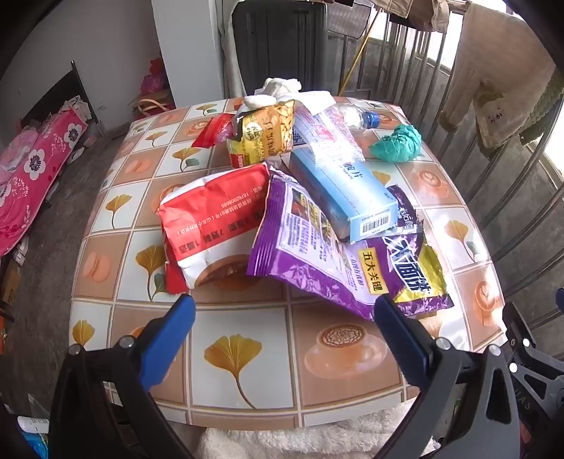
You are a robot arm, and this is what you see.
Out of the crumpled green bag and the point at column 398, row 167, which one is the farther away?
the point at column 398, row 167
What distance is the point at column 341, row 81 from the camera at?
1282 millimeters
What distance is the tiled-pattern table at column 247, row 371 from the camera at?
153 millimeters
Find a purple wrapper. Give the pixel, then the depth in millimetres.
column 317, row 261, 139 millimeters
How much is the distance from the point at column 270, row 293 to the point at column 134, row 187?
264 millimeters
